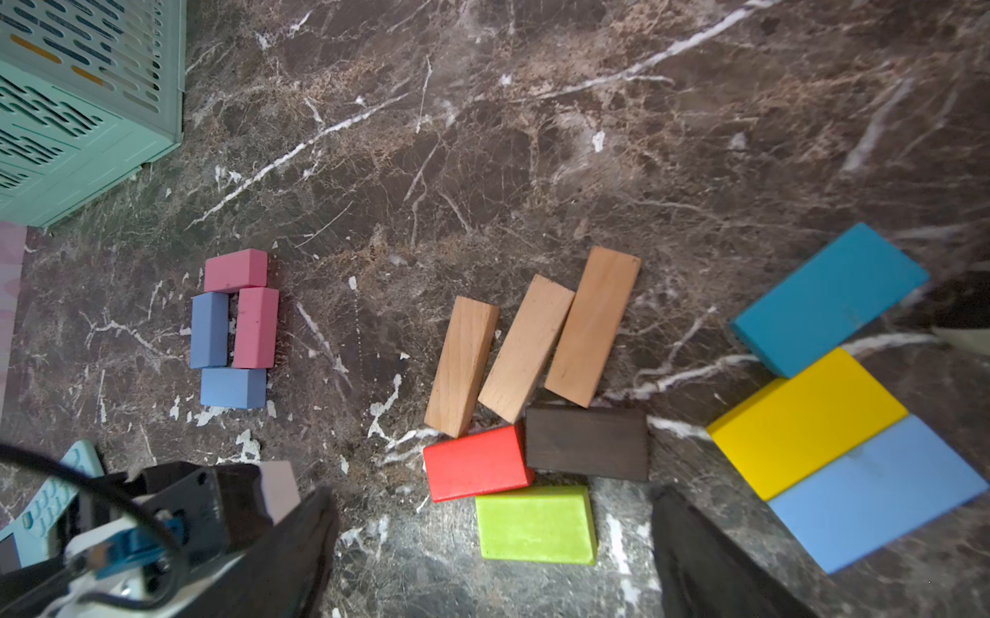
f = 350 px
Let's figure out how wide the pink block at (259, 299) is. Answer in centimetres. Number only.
3.0
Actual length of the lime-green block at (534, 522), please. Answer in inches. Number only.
2.4
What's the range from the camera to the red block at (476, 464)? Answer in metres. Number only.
0.194
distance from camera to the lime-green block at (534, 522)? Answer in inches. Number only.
7.1
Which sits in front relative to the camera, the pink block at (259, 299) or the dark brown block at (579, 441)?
dark brown block
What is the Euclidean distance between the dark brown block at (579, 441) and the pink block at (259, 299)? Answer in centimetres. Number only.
25.8
